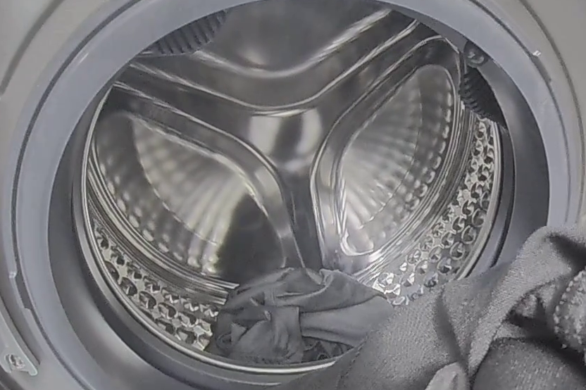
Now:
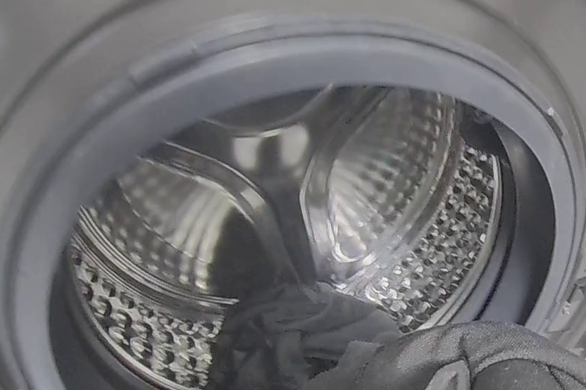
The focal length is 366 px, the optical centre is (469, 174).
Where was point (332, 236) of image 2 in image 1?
[340, 228]
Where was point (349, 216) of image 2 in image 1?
[359, 213]
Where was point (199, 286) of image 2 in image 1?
[207, 269]
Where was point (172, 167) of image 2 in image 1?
[193, 143]
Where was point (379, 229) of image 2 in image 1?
[388, 228]
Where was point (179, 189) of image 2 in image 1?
[195, 174]
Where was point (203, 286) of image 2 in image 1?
[211, 269]
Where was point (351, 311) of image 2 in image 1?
[352, 293]
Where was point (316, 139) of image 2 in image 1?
[328, 128]
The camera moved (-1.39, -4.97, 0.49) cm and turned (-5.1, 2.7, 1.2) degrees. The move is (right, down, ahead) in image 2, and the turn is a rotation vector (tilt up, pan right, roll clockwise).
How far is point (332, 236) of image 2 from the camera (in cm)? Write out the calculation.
Same point in image 1: (340, 228)
Lens distortion: too large to triangulate
Estimated depth ~ 47.5 cm
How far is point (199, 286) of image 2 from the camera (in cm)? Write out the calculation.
Same point in image 1: (207, 269)
Lens distortion: too large to triangulate
Estimated depth ~ 39.2 cm
